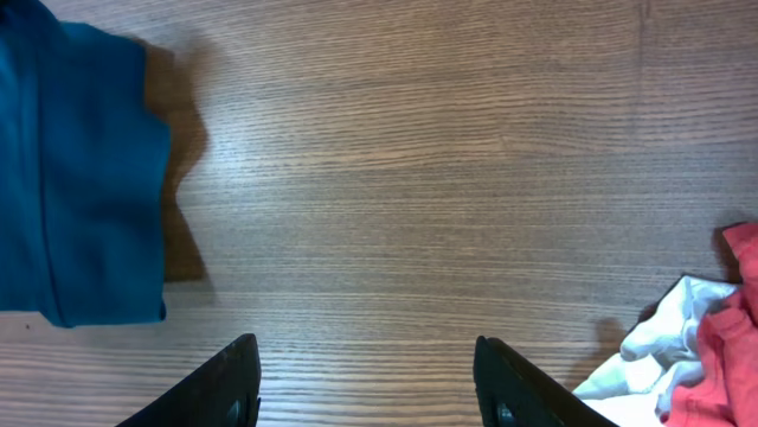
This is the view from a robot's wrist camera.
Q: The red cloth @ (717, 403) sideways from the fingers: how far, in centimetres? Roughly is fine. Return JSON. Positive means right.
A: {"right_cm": 20}
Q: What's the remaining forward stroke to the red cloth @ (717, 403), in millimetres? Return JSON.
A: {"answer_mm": 86}
